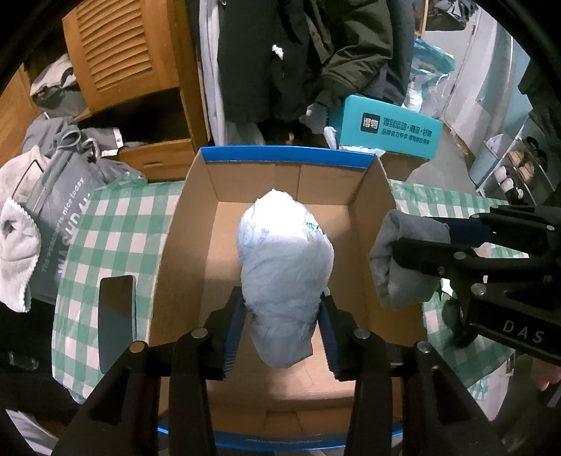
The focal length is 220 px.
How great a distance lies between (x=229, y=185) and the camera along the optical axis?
30.1 cm

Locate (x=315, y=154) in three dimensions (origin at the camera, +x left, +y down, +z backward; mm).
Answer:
(-44, -99, -245)

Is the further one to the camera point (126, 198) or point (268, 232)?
point (126, 198)

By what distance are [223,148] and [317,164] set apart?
11.9cm

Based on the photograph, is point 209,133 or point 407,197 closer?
point 407,197

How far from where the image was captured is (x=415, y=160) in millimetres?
558

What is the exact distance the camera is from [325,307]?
95mm

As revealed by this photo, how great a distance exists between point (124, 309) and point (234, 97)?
501 mm

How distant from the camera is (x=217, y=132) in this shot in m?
0.59

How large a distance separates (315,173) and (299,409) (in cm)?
30.2

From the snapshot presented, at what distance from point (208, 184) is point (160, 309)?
18.3 centimetres

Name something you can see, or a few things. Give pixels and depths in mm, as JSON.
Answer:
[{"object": "dark phone", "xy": [117, 316], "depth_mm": 237}, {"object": "grey cloth", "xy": [406, 286], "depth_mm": 113}, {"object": "open cardboard box", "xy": [372, 225], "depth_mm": 254}]

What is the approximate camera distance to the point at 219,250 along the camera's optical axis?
0.967 feet

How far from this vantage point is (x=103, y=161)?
0.58 meters

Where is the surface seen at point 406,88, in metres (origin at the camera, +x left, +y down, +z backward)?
(-0.329, -0.385, -0.386)

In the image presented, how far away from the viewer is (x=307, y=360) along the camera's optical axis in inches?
8.93

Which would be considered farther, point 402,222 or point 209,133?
point 209,133

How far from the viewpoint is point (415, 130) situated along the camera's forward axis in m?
0.46
